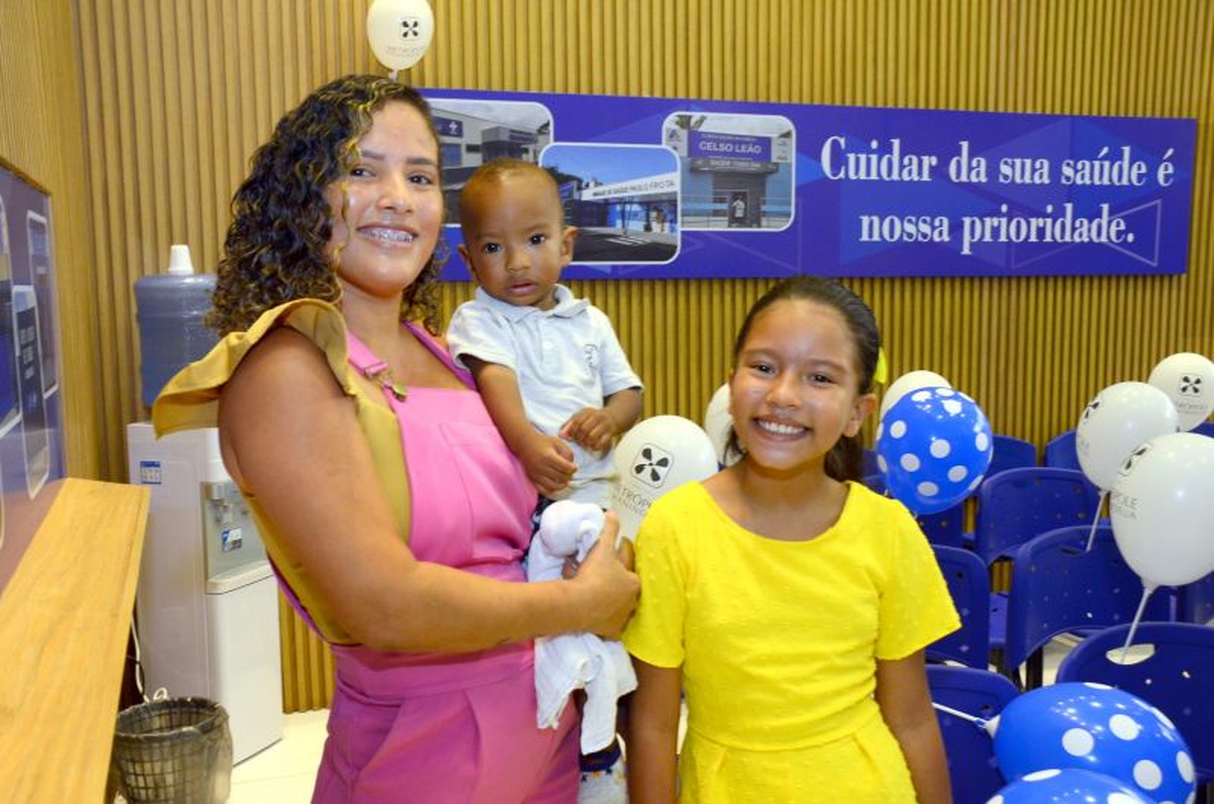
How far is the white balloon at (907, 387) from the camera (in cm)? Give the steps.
Edge pixels: (879, 414), (951, 384)
Physical span ≈ 33.2 cm
Apparent span = √((951 - 879)² + (414 - 384)²) = 78 px
Focal length ≈ 1030 px
Depth = focal length · physical span / apparent span = 1030 · 33.2 / 78 = 438.4 cm
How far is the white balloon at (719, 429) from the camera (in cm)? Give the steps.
Edge pixels: (721, 385), (722, 465)
Physical span ≈ 32.4 cm
Apparent span = √((722 - 721)² + (465 - 385)²) = 80 px
Depth = focal length · physical span / apparent span = 1030 · 32.4 / 80 = 417.1 cm
